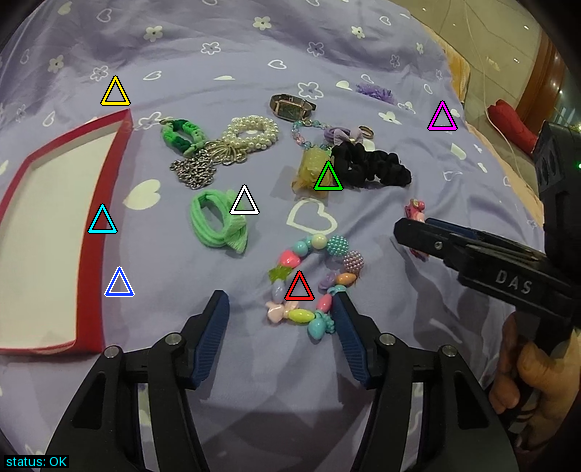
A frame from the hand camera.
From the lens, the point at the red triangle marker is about 12.5 cm away.
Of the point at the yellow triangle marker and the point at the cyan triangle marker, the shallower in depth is the point at the cyan triangle marker.
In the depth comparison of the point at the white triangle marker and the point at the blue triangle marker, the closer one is the point at the blue triangle marker.
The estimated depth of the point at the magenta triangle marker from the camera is 49.4 cm.
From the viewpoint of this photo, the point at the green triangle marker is 16.4 cm away.
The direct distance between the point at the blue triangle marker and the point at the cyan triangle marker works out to 5.8 cm.
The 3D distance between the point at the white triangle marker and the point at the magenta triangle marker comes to 72.9 cm.
